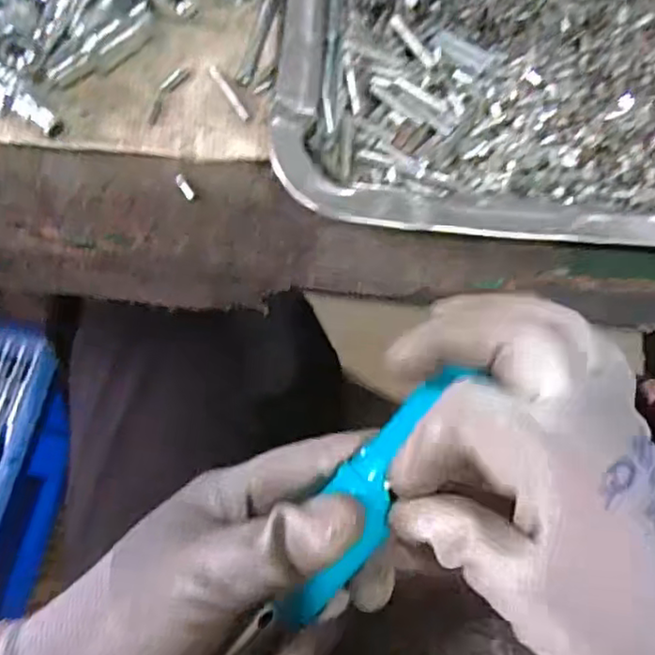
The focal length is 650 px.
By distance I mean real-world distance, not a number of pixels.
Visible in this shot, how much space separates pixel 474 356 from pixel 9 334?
44.3 cm

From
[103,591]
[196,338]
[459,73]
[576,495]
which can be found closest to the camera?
[576,495]

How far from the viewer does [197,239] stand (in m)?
0.273

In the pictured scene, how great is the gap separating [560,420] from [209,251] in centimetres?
15.4

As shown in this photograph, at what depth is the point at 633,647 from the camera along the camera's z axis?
0.619 ft

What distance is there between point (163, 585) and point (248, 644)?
48mm

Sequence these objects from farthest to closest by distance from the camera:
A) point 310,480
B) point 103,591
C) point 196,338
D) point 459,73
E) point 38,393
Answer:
point 38,393 > point 196,338 > point 459,73 > point 310,480 > point 103,591

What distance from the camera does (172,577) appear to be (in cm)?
22.3

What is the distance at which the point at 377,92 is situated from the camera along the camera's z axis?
27.8 cm

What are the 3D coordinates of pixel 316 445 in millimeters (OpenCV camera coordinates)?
(-4, 48, 264)

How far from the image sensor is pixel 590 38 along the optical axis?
0.299 m

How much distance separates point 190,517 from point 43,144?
0.166 metres

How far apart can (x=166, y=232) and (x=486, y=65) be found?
16.1cm

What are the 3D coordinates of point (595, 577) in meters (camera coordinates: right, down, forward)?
(0.079, 0.074, 0.191)

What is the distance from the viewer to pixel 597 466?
19.1 centimetres

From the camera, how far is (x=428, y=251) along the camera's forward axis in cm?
27.5

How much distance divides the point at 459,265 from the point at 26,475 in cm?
32.8

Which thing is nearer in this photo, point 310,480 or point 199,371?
point 310,480

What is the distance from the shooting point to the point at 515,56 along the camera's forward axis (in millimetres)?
293

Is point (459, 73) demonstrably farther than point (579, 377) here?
Yes

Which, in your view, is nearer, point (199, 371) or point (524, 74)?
point (524, 74)

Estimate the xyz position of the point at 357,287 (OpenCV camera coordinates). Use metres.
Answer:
(0.013, -0.017, 0.278)

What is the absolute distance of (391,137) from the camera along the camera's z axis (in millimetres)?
277
